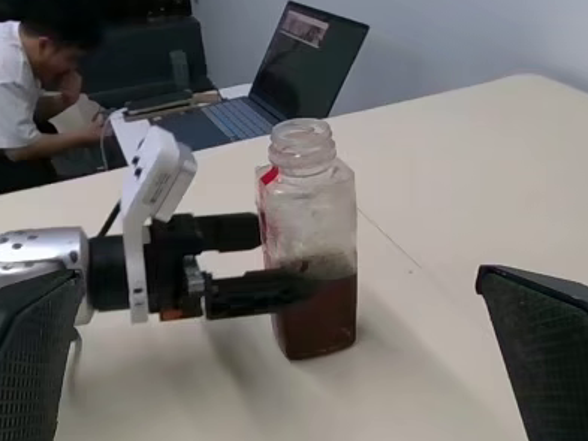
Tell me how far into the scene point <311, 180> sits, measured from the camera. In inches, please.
I'd estimate 13.2in.

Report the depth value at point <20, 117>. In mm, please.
Around 1052mm.

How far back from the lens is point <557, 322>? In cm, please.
Around 8.4cm.

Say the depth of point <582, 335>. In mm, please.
Maybe 79mm.

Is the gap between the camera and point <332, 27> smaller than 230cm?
yes

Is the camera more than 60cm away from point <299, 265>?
no

